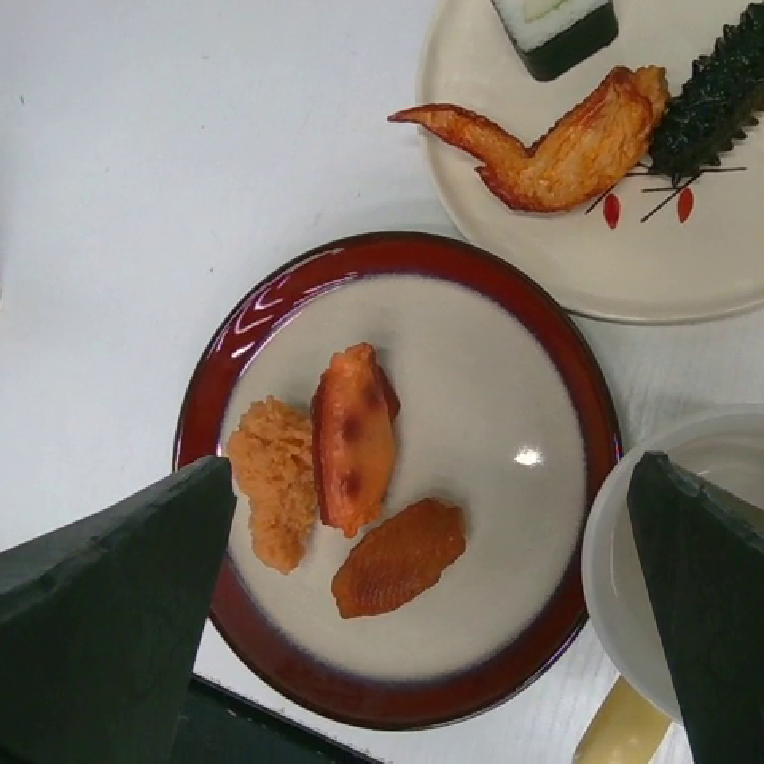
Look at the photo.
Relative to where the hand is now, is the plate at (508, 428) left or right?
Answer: right
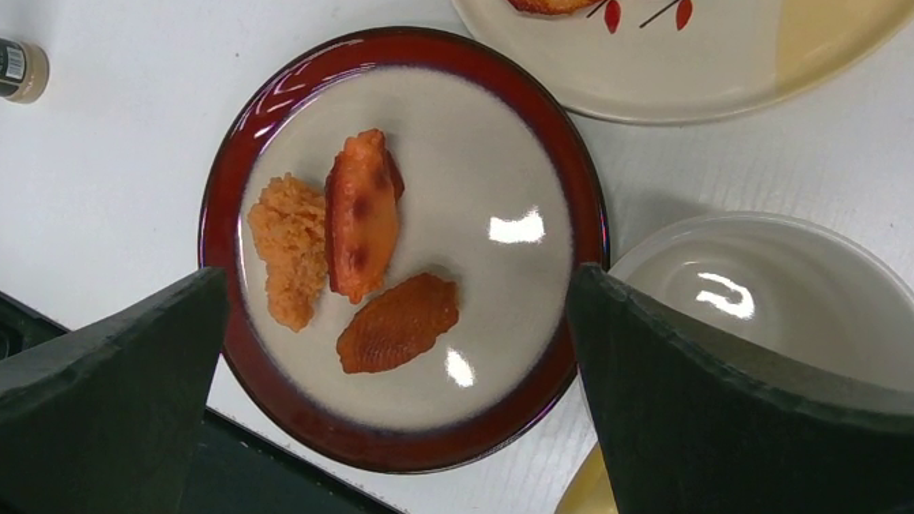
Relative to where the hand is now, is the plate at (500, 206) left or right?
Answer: right
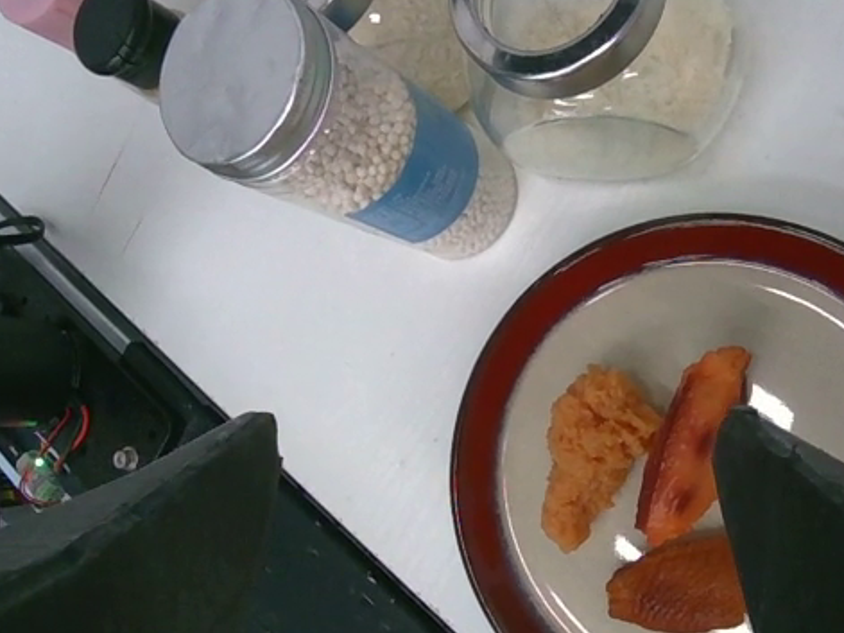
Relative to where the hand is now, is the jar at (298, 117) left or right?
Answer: left
